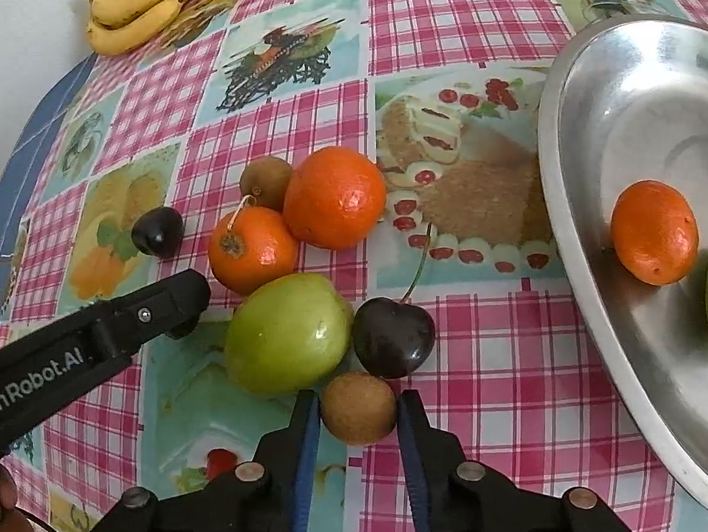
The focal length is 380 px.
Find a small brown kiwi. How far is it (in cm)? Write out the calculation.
Pixel: (357, 402)
Edge pixels: (358, 371), (358, 446)
Size in pixels = 446 - 371 = 75 px
True size ≈ 2.4 cm
Depth = focal length · true size / size in pixels = 380 · 2.4 / 75 = 12.2 cm
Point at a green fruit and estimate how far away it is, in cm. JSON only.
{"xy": [289, 333], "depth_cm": 11.7}
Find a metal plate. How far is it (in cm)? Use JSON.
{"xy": [642, 98], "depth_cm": 12.2}
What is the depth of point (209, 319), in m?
0.168
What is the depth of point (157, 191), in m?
0.210
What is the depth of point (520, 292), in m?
0.128
